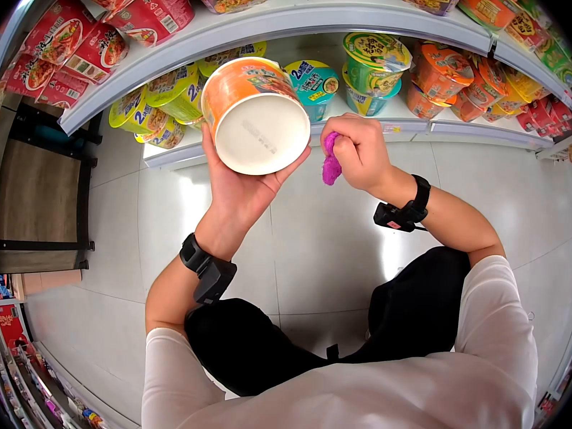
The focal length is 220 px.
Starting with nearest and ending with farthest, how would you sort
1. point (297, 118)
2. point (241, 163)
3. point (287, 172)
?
point (297, 118) → point (241, 163) → point (287, 172)

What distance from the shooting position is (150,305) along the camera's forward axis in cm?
27.1

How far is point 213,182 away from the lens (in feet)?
0.841

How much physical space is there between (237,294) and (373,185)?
62.2 centimetres

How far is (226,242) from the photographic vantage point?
0.880 feet

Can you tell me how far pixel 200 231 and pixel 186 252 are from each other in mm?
34

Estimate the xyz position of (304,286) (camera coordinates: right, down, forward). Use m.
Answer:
(0.057, 0.221, 0.651)

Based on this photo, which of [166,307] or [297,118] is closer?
[297,118]

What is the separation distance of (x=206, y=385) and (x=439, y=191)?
40.3 centimetres

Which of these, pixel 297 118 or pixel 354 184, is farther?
pixel 354 184

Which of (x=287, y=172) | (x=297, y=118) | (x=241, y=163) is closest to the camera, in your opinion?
(x=297, y=118)

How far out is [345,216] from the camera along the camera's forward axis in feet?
2.113

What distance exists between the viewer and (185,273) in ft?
0.897

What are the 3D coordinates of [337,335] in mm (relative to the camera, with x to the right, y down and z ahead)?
(170, 393, 629)

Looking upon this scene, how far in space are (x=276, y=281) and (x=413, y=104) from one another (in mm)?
657

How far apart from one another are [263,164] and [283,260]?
0.458 metres

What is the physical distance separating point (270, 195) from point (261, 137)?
77 mm

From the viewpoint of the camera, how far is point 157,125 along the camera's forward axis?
457 millimetres

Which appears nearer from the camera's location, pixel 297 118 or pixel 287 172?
pixel 297 118

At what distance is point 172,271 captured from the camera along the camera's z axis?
0.916ft

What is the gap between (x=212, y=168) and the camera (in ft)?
0.847

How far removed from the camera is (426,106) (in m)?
0.419

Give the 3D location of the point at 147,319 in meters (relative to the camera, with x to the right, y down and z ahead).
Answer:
(-0.215, 0.166, 0.266)
